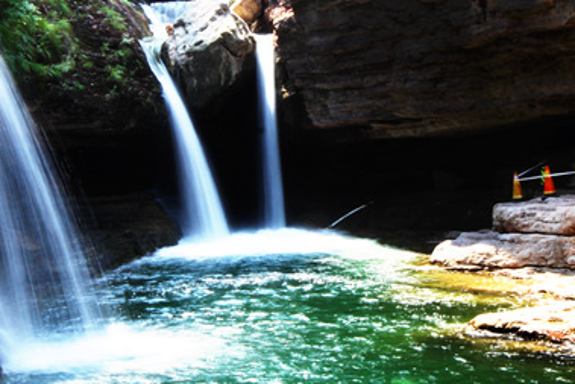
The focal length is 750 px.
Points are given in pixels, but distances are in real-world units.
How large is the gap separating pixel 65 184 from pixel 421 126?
9.21 m

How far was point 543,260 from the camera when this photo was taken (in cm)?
1354

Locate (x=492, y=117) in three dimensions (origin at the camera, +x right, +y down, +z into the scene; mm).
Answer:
(5055, -1868, 18857)

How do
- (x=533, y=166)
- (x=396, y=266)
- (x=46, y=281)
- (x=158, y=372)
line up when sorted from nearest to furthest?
(x=158, y=372), (x=46, y=281), (x=396, y=266), (x=533, y=166)

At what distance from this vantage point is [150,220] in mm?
19119

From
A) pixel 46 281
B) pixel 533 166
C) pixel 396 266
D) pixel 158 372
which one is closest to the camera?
pixel 158 372

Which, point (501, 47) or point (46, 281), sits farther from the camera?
point (501, 47)

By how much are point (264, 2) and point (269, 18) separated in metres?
0.81

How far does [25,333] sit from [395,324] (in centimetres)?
498

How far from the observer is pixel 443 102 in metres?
19.2

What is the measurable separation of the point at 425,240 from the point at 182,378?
10907 mm

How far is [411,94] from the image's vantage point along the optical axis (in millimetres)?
19530

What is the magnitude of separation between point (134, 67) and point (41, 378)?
10873 millimetres

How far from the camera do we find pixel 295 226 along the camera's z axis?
23061 mm

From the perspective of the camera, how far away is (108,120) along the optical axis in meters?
16.7

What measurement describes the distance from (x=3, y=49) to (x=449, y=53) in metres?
10.7

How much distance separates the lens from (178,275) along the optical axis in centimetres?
1479

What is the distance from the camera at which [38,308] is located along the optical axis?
434 inches

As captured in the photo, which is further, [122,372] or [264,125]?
[264,125]

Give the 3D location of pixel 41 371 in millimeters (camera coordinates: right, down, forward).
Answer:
(-2852, 2062, 8735)

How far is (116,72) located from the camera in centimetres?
1704

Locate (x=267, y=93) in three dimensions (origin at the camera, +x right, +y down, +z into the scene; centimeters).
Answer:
(-60, -292, 2203)
